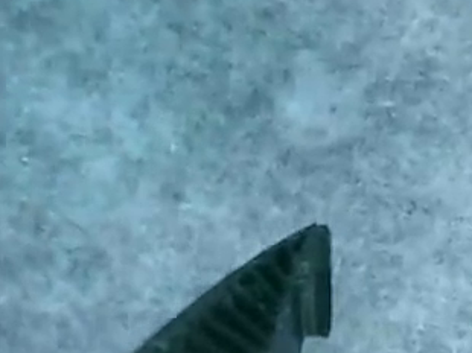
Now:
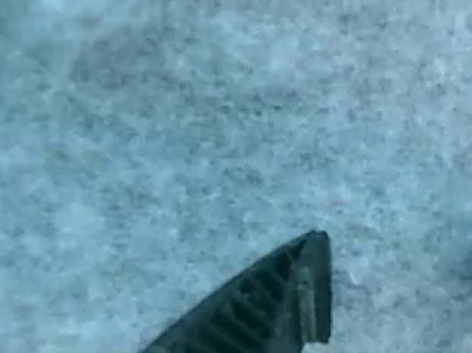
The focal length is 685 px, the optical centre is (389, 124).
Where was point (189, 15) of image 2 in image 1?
[377, 131]
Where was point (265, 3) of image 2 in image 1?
[436, 132]
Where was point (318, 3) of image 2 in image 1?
out of view
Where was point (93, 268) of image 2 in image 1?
hidden
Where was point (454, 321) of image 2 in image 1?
out of view
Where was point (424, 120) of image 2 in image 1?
out of view
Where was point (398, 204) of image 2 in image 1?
out of view
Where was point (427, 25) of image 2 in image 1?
out of view
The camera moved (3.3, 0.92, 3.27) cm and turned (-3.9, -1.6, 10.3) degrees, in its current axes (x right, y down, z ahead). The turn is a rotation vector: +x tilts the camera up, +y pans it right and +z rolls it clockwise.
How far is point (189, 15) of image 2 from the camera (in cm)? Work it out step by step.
Match in image 1: (377, 131)
Lens distortion: small
Corrected for the turn = (377, 131) rotated by (3.9, 1.6, -10.3) degrees = (393, 85)
Disparity in x = 393 - 189 = 204 px
Pixels from centre = 393 - 389 = 4 px
Depth = (focal length × move right - pixels from centre × move ahead) / disparity = (685 × 3.3 - 4 × 3.27) / 204 = (2260.5 - 13.08) / 204 = 2247.42 / 204 = 11.0 cm
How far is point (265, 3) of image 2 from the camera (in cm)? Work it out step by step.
Match in image 1: (436, 132)
Lens distortion: small
Corrected for the turn = (436, 132) rotated by (3.9, 1.6, -10.3) degrees = (452, 75)
Disparity in x = 452 - 265 = 187 px
Pixels from centre = 452 - 389 = 63 px
Depth = (focal length × move right - pixels from centre × move ahead) / disparity = (685 × 3.3 - 63 × 3.27) / 187 = (2260.5 - 206.01) / 187 = 2054.49 / 187 = 11.0 cm
